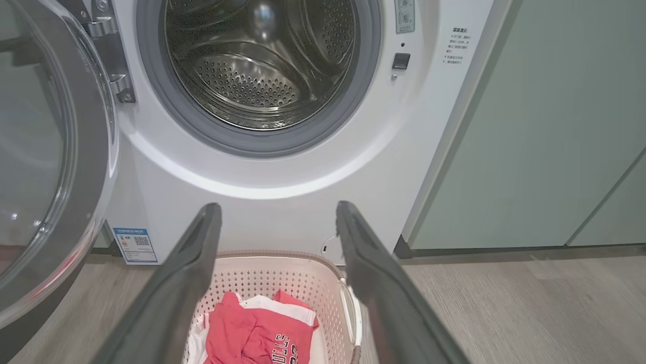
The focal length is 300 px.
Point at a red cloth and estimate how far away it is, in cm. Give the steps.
Pixel: (257, 342)
Endpoints: (207, 338), (308, 360)
Span in pixels = sqrt((308 - 207)^2 + (360 - 338)^2) = 103 px
Real span: about 17.5 cm
Depth = focal length * real span / span in pixels = 300 * 17.5 / 103 = 51.0 cm
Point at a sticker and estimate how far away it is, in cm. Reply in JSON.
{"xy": [134, 243], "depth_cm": 62.5}
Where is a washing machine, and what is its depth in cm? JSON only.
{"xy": [300, 62], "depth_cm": 43.0}
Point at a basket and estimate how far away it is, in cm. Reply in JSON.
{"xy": [252, 273], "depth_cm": 57.8}
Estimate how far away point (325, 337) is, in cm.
54.9
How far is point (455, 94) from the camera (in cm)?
44.3
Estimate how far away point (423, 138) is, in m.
0.487
